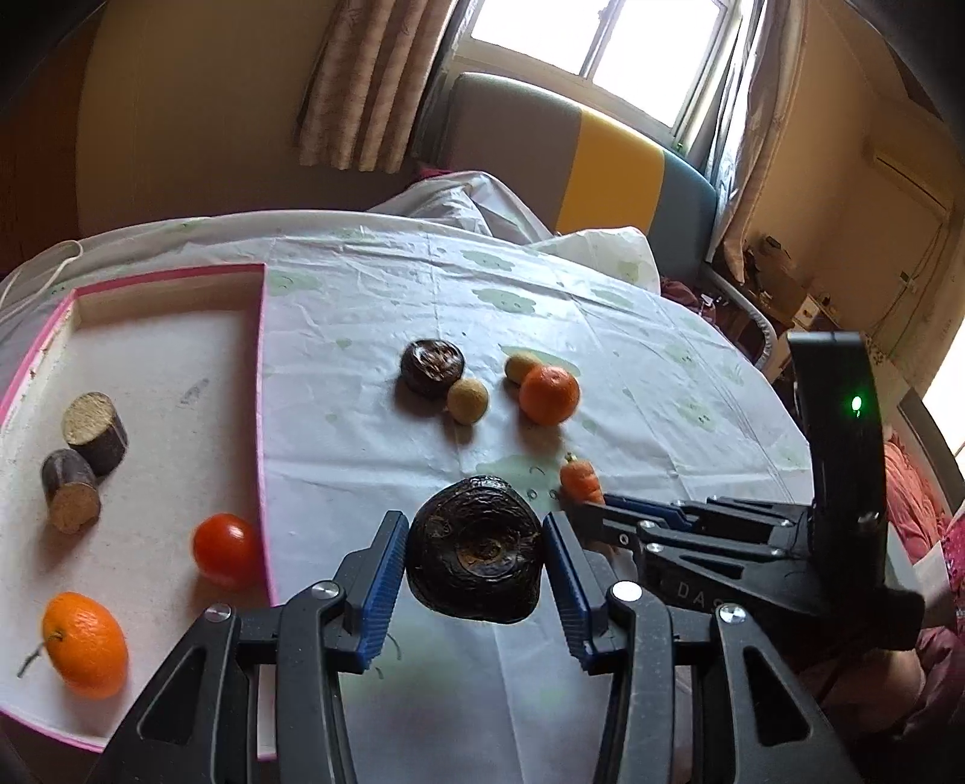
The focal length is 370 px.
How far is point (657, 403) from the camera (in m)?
0.316
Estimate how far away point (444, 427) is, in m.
0.218
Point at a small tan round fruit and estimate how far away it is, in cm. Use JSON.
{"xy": [467, 401], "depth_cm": 21.5}
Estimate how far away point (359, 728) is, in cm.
9.6
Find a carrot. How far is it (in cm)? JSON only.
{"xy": [578, 477], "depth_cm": 19.7}
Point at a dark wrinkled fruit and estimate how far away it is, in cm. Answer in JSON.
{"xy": [474, 551], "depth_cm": 10.9}
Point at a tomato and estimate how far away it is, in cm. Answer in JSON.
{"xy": [226, 548], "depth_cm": 10.6}
